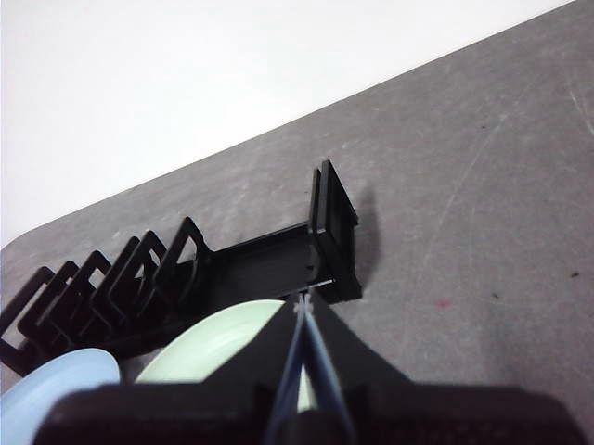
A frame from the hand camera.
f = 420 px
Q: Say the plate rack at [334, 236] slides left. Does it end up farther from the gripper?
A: No
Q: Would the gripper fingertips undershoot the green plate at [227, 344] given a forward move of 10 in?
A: No
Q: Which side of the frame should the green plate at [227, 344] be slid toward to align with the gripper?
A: right
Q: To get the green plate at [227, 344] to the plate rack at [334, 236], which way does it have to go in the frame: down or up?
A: up
